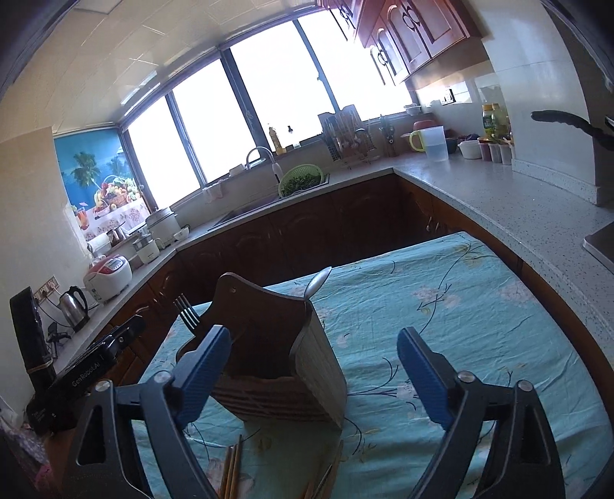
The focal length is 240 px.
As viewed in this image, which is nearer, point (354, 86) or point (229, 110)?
point (354, 86)

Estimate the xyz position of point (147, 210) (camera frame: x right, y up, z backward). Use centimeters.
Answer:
(-167.5, 54.2, -194.8)

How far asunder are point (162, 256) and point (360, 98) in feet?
6.075

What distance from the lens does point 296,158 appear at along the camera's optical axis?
1578 mm

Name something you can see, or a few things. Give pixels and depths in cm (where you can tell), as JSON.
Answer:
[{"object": "brown wooden utensil holder", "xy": [280, 346], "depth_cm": 21.7}, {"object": "jug", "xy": [433, 142], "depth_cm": 85.4}, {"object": "spoon", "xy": [318, 282]}, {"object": "floral teal cloth", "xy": [441, 319], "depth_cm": 29.0}, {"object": "fork", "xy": [187, 313], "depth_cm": 23.6}]

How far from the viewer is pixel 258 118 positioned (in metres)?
1.616

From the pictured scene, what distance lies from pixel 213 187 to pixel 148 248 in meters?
0.710

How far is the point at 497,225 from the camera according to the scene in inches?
12.86

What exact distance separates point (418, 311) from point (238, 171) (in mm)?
1742

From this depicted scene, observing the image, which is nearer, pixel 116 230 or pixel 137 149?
pixel 116 230

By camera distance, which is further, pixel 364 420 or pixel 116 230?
pixel 116 230

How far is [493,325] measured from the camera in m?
0.235

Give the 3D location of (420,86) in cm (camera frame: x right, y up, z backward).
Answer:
(81.1, 131.5, -125.2)

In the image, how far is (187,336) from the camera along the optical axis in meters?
0.495

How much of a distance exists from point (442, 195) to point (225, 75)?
197.1 cm

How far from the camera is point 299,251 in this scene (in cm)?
134.0

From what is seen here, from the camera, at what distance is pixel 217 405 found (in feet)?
0.956

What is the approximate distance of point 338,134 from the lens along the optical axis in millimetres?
1323
